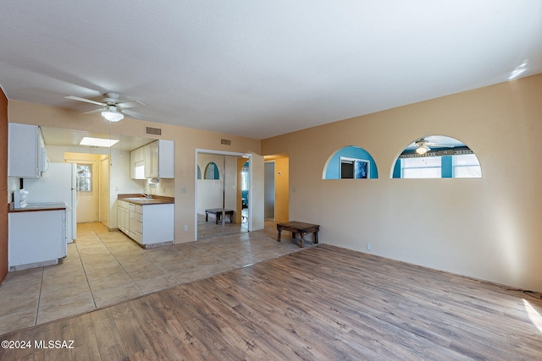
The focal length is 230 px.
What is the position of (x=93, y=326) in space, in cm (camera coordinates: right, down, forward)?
(-171, 141, 222)

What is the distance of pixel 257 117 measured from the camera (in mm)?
4703

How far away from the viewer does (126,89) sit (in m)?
3.26

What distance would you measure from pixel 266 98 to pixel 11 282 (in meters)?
4.44

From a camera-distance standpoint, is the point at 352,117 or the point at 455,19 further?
the point at 352,117

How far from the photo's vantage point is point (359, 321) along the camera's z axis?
2320 millimetres

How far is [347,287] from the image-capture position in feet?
10.1

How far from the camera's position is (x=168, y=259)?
4160 mm

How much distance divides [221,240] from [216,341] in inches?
142

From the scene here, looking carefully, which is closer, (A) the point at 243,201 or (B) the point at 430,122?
(B) the point at 430,122

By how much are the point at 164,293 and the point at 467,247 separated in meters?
4.27

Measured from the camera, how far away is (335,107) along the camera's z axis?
13.5 ft

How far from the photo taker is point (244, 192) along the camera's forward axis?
23.5 ft

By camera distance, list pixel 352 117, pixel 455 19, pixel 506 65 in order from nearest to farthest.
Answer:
pixel 455 19 → pixel 506 65 → pixel 352 117

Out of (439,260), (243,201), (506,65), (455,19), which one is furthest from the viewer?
(243,201)

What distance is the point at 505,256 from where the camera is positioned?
3090 mm

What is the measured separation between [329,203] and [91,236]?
608 centimetres

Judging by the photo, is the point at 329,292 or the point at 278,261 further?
the point at 278,261

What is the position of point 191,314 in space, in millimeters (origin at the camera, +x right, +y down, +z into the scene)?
(-837, 1424, 2432)

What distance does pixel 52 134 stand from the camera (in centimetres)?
456

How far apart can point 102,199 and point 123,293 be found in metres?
5.93

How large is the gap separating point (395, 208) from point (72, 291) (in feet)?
16.4

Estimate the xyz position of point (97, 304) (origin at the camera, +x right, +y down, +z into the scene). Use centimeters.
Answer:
(-198, 142, 262)
